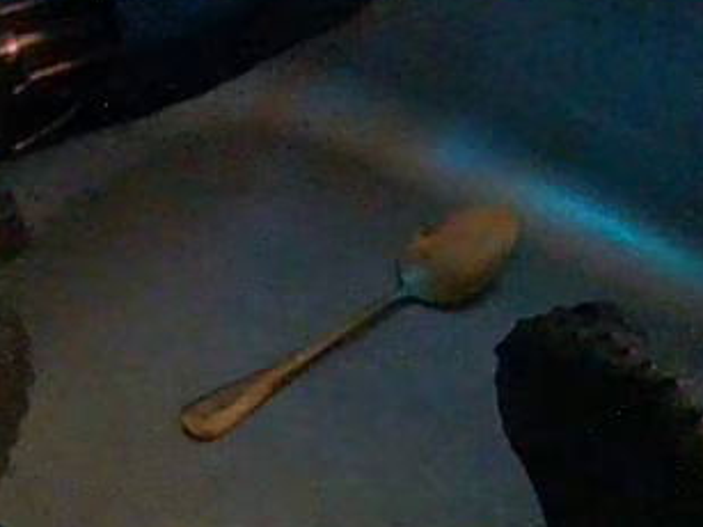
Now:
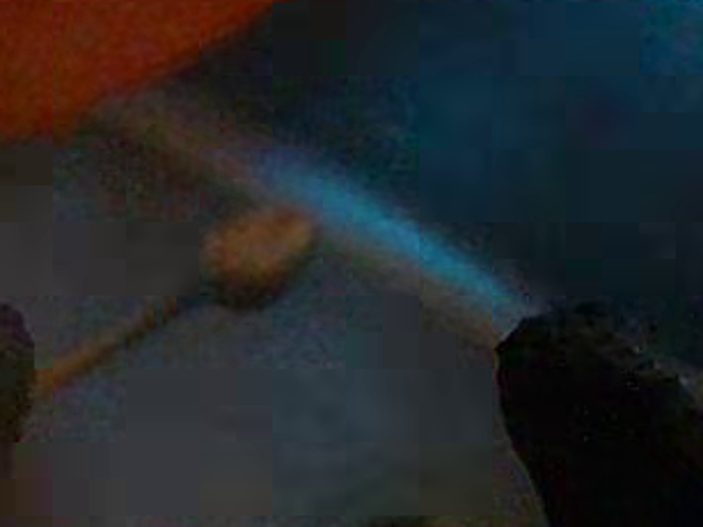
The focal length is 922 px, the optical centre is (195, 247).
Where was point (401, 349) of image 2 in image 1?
hidden
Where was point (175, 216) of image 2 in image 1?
[373, 220]
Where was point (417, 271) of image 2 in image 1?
[631, 264]
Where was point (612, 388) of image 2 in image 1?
on the gripper
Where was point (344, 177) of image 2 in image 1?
[547, 171]
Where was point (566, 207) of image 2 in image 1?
out of view
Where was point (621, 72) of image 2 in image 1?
out of view
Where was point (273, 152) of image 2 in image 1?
[470, 150]
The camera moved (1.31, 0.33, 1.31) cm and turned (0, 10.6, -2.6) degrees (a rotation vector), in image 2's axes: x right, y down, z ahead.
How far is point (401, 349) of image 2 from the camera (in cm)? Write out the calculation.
In image 1: hidden, so can't triangulate
Depth by eye ≈ 41.9 cm
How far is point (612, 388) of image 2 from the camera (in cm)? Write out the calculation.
In image 1: it moves with the camera, so can't triangulate
Depth by eye ≈ 8.2 cm
